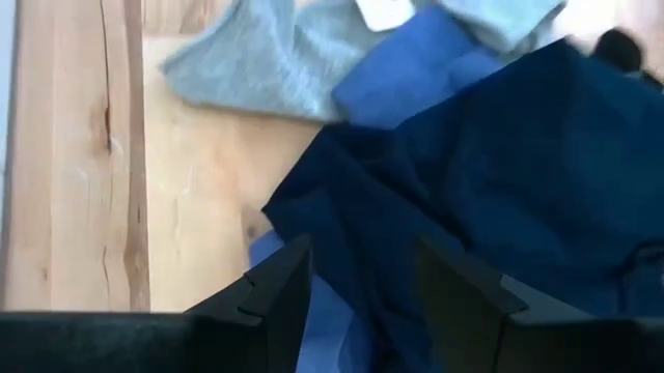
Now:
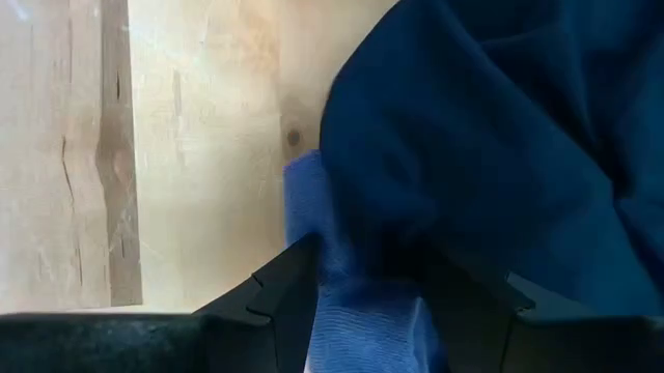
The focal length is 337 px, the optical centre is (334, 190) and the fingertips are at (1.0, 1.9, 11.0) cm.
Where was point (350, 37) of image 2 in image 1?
[283, 164]
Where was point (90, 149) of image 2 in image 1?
[120, 252]
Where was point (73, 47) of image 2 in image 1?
[112, 192]
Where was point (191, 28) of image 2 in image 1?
[183, 173]
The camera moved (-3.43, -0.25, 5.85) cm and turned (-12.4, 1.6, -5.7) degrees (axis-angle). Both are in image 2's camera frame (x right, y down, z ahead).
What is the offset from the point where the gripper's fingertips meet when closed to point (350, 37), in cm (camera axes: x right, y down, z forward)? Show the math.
Same point in image 1: (283, 164)
Lens distortion: small
Without the rotation = (283, 164) rotated by (12.4, -1.6, 5.7) degrees = (278, 82)
Shift in x = 278 - 350 = -72 px
Pixels from centre = 278 - 334 = -56 px
Depth = (focal length * move right - pixels from centre * move ahead) / shift = (337 * (-3.43) - (-56) * 5.85) / (-72) = (-1155.91 - (-327.6)) / (-72) = -828.31 / (-72) = 11.5 cm
Right of the camera = (x - centre x) * depth / focal length = (350 - 334) * 11.5 / 337 = 0.5 cm
Down from the camera = (y - centre y) * depth / focal length = (37 - 190) * 11.5 / 337 = -5.2 cm
From the fingertips = (right, down, depth) - fingertips = (0.5, -5.2, 11.5) - (1.0, 1.9, 11.0) = (-0.5, -7.1, 0.5) cm
If I closed now, would that point be between the fingertips? no
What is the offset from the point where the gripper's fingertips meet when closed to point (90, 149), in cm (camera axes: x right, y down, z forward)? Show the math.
Same point in image 1: (120, 252)
Lens distortion: small, but the point shifts too little to triangulate reliably
Estimated depth ≈ 10.1 cm
Right of the camera = (x - centre x) * depth / focal length = (90 - 334) * 10.1 / 337 = -7.3 cm
Down from the camera = (y - centre y) * depth / focal length = (149 - 190) * 10.1 / 337 = -1.2 cm
From the fingertips = (right, down, depth) - fingertips = (-7.3, -1.2, 10.1) - (1.0, 1.9, 11.0) = (-8.3, -3.1, -0.9) cm
If I closed now, would that point be between the fingertips? no
